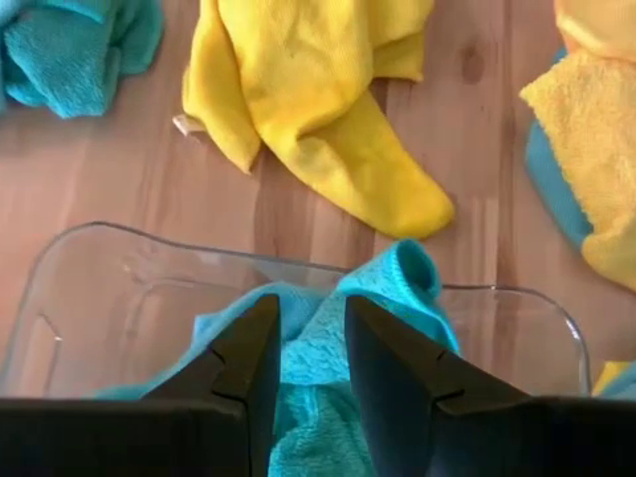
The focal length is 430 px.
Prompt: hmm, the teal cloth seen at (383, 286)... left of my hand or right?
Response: Right.

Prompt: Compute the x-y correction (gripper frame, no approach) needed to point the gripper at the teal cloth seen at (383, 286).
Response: 38 mm to the right / 31 mm down.

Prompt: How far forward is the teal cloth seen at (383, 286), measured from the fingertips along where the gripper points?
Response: 82 mm.

